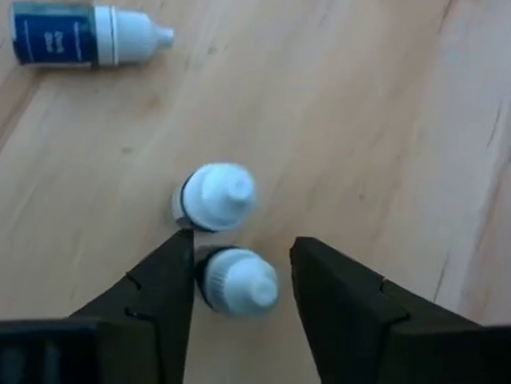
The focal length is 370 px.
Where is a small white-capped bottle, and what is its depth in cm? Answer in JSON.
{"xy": [214, 198], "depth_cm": 9.0}
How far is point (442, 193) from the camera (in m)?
0.151
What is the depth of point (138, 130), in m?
0.125
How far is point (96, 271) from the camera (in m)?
0.116
